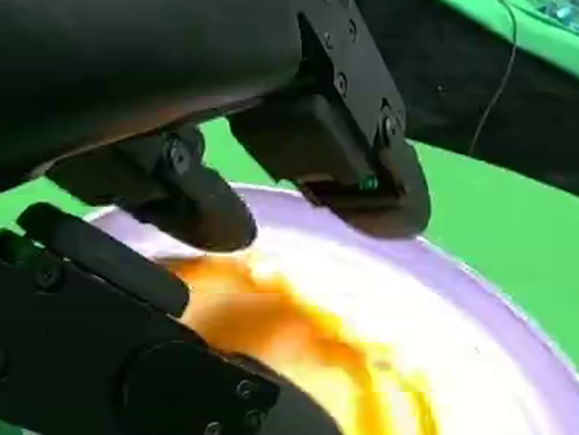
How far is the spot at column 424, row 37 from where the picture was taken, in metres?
0.757 metres.
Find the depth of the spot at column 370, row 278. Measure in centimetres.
26.6 centimetres.
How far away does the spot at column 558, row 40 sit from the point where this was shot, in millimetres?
736 millimetres.
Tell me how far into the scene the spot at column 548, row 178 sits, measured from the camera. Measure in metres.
0.816 metres.
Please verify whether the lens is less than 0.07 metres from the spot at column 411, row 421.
No.
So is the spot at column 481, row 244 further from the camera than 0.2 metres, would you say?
Yes.
